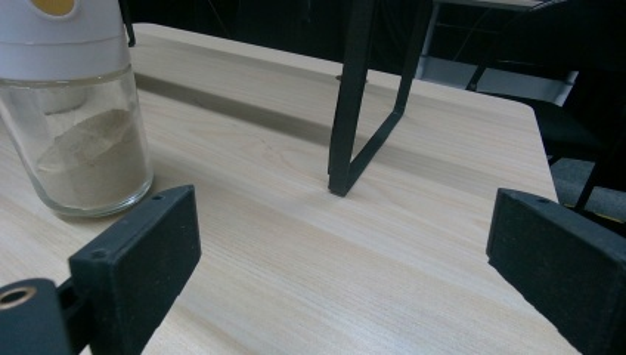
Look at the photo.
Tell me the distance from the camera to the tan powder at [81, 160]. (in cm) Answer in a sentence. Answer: Looking through the camera, the tan powder at [81, 160] is about 21.8 centimetres away.
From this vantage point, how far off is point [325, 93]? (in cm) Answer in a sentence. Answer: Point [325, 93] lies at roughly 55.3 centimetres from the camera.
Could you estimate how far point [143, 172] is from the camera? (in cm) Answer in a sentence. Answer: The z-distance from the camera to point [143, 172] is 25.8 centimetres.
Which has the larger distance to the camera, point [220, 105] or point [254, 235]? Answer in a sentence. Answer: Ranking point [220, 105] and point [254, 235] by depth, the farther comes out as point [220, 105].
